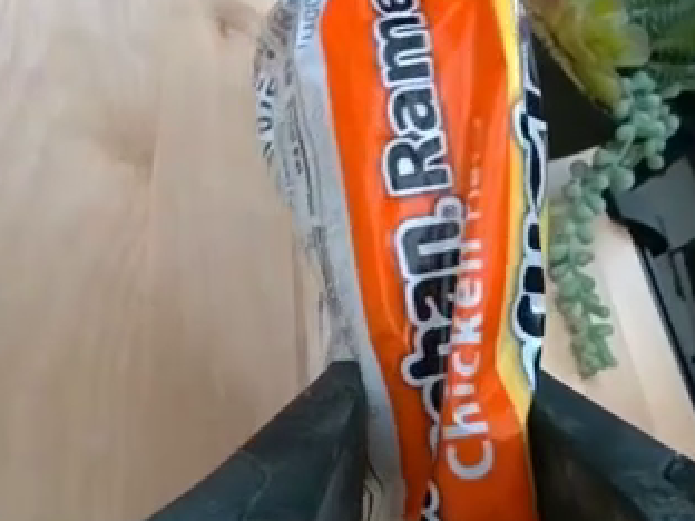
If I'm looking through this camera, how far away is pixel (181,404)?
I'd say 0.171 meters.
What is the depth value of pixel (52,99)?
I'd estimate 0.196 meters.
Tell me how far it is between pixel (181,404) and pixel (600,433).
They're about 0.114 meters apart.
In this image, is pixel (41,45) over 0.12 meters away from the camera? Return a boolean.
true
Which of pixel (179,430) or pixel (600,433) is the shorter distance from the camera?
Pretty sure it's pixel (600,433).
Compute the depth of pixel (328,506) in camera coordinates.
The depth is 0.072 meters.
